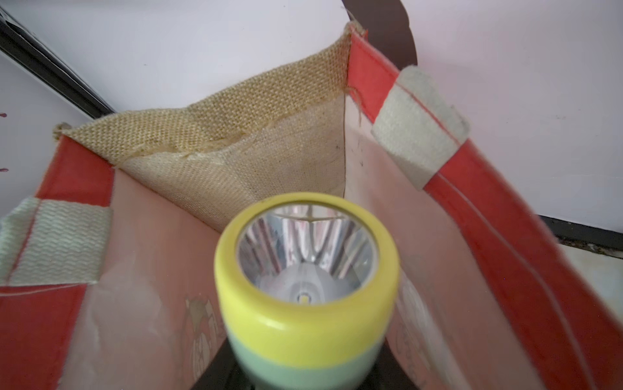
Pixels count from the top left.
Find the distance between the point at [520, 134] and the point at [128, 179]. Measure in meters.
It's about 0.368 meters.
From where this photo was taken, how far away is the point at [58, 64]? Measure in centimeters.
It's roughly 41.0 centimeters from the lens.
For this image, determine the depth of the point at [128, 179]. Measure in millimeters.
I'd estimate 150 millimeters.
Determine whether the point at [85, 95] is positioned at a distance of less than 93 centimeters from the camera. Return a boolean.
true
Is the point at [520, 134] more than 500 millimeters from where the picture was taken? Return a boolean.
false
